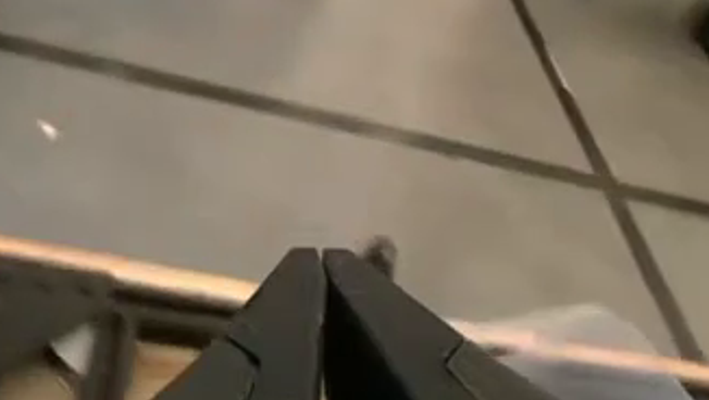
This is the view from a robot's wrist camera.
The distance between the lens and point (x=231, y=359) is 7 centimeters.
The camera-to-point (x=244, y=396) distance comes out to 6 centimeters.
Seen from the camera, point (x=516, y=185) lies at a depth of 207 centimeters.
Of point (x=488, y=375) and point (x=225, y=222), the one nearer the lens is point (x=488, y=375).
